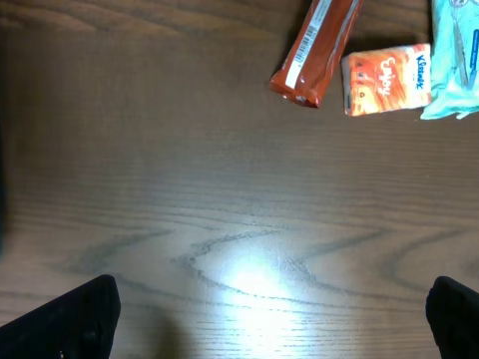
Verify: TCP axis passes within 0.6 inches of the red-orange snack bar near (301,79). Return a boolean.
False
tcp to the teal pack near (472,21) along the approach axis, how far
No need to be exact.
Approximately 22 centimetres
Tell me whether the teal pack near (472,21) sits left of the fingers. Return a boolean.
False
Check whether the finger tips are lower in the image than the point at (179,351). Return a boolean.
False
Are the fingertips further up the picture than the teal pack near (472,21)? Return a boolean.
False
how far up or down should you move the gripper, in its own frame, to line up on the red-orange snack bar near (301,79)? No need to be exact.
3 centimetres up
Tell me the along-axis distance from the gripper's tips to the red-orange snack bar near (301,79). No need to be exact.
Approximately 22 centimetres
